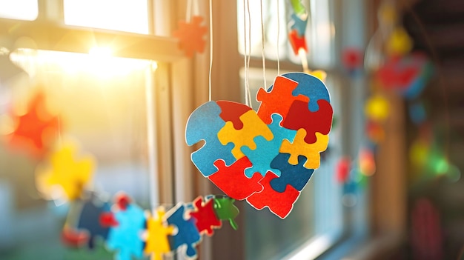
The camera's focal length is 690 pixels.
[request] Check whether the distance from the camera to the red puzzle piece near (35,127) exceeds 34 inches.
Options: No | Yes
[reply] No
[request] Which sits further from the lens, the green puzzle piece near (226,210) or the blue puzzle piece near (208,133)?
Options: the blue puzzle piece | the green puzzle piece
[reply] the green puzzle piece
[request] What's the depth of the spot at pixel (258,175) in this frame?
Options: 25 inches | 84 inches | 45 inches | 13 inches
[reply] 25 inches
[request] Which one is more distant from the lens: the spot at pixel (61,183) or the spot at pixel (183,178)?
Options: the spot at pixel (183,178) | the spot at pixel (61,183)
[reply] the spot at pixel (183,178)
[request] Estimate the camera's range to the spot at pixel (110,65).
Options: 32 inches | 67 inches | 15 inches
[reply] 32 inches
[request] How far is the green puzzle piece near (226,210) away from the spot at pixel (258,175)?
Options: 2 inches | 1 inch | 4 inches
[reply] 4 inches
